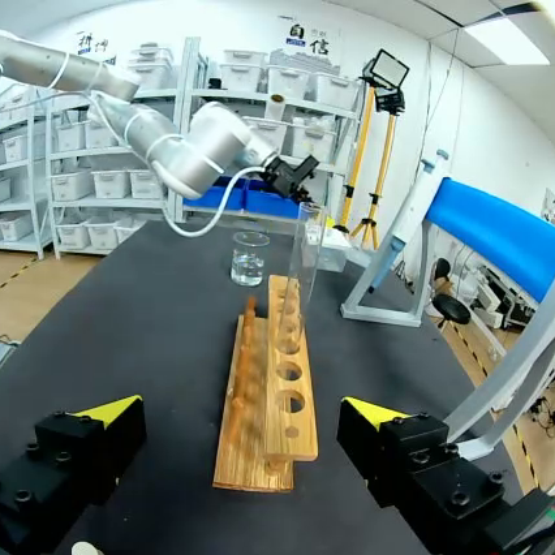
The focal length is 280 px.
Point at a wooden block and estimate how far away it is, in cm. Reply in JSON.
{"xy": [288, 416], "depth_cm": 17.7}
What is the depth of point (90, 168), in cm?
201.4
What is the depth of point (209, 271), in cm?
52.8
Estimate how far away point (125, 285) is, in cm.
45.3
